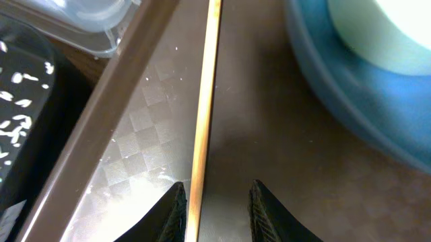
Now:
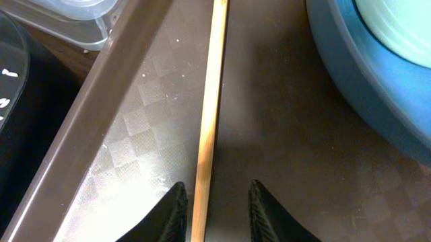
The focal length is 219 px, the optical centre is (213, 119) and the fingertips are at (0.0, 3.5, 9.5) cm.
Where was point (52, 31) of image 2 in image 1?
[68, 41]
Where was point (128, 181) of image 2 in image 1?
[133, 170]
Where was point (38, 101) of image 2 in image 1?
[60, 102]
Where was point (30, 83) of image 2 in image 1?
[55, 88]
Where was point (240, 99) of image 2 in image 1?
[230, 99]
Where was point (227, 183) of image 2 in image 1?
[219, 172]
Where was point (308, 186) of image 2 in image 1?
[290, 173]
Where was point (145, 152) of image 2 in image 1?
[149, 145]
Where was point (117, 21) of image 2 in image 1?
[125, 33]
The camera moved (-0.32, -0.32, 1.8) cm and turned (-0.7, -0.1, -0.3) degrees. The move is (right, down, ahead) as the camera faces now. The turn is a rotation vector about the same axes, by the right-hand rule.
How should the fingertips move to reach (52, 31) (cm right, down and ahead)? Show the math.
Match in image 1: (68, 41)
Lens distortion: small
With the camera's turn undone = (68, 41) rotated by (0.7, 0.1, 0.3) degrees = (68, 37)
Disparity in x = 68 - 52 = 16 px
Pixels from centre = 68 - 213 = -145 px
Depth = (focal length * move right - pixels from centre * move ahead) / disparity = (219 * (-0.32) - (-145) * 1.8) / 16 = (-70.08 - (-261)) / 16 = 190.92 / 16 = 11.9 cm
Right of the camera = (x - centre x) * depth / focal length = (52 - 213) * 11.9 / 219 = -8.7 cm
Down from the camera = (y - centre y) * depth / focal length = (31 - 119) * 11.9 / 219 = -4.8 cm
Offset = (right, down, depth) - fingertips = (-8.7, -4.8, 11.9) - (0.0, 3.5, 9.5) = (-8.7, -8.3, 2.4) cm
Between the fingers? no
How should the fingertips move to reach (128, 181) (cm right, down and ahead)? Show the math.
Match in image 1: (133, 170)
Lens distortion: small
With the camera's turn undone = (133, 170) rotated by (0.7, 0.1, 0.3) degrees = (133, 167)
Disparity in y = 167 - 181 = -14 px
Pixels from centre = 167 - 119 = 48 px
Depth = (focal length * move down - pixels from centre * move ahead) / disparity = (219 * (-0.32) - 48 * 1.8) / (-14) = (-70.08 - 86.4) / (-14) = -156.48 / (-14) = 11.2 cm
Right of the camera = (x - centre x) * depth / focal length = (128 - 213) * 11.2 / 219 = -4.3 cm
Down from the camera = (y - centre y) * depth / focal length = (181 - 119) * 11.2 / 219 = 3.2 cm
Offset = (right, down, depth) - fingertips = (-4.3, 3.2, 11.2) - (0.0, 3.5, 9.5) = (-4.3, -0.3, 1.7) cm
Between the fingers? no
